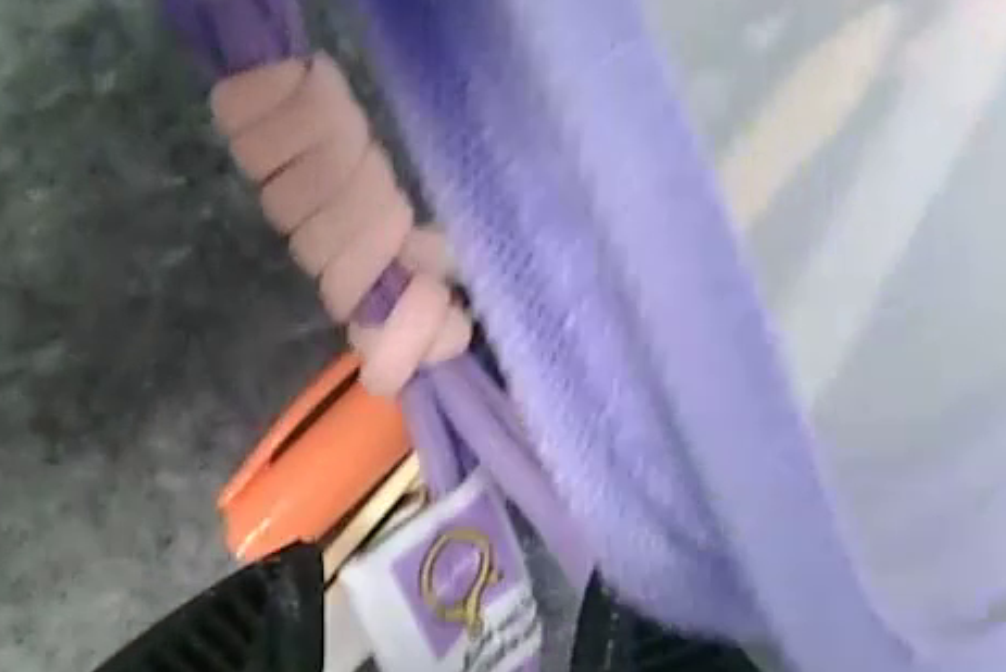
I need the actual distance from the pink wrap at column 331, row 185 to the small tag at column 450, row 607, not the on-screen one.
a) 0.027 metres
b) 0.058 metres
b

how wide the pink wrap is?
0.016 metres.

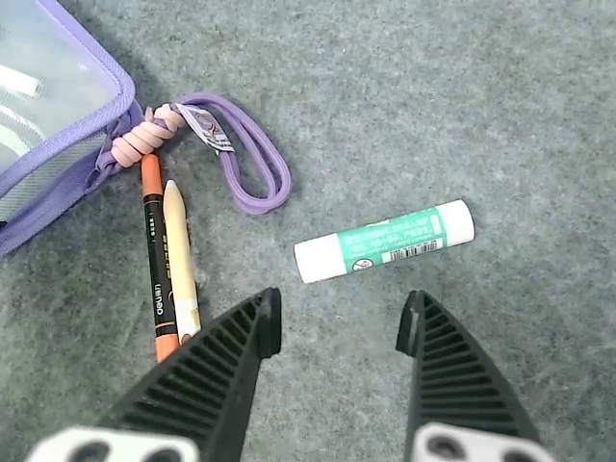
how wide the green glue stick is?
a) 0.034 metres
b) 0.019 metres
b

